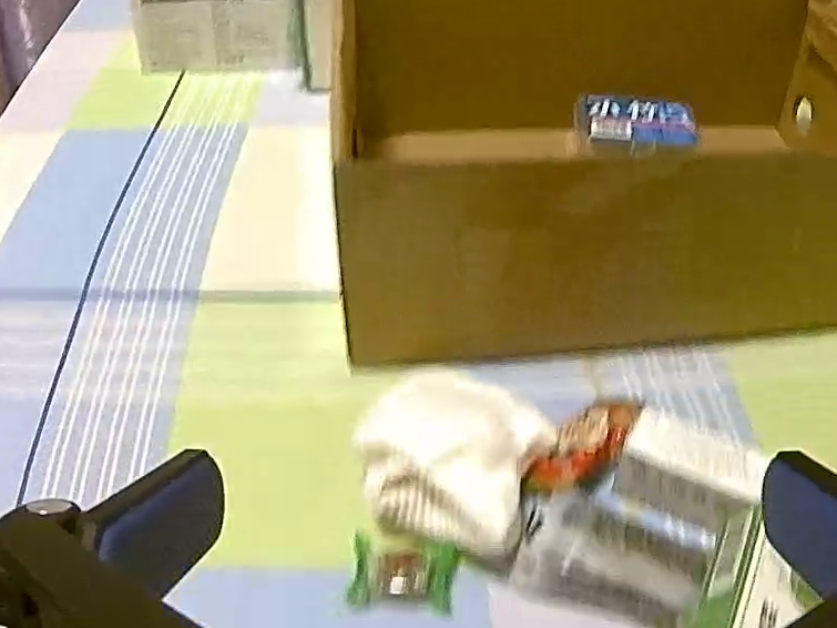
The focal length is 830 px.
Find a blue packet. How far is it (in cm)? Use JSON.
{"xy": [636, 122], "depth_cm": 54.9}
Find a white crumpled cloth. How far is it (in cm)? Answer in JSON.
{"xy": [443, 471], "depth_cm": 32.8}
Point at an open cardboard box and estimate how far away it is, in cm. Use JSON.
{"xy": [626, 230], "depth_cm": 38.0}
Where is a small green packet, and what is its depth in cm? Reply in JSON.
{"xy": [401, 574], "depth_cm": 32.5}
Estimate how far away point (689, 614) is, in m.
0.305
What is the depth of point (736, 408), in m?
0.418
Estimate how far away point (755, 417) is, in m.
0.414
